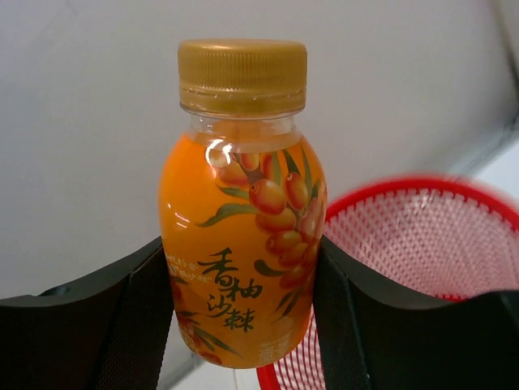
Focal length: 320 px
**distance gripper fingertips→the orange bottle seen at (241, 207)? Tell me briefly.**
approx 6.2 cm

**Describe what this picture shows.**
A black two-fingered gripper holds a small orange bottle with a gold cap and Chinese writing, with a red-rimmed mesh basket in front of a pale background.

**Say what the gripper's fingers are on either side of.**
An orange bottle

